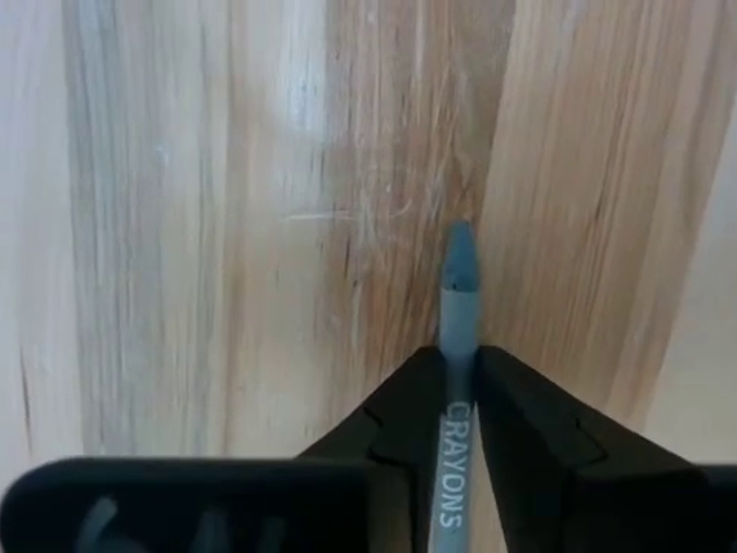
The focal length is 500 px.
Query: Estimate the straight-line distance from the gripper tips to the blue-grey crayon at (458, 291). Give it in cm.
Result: About 2.0 cm from the blue-grey crayon at (458, 291).
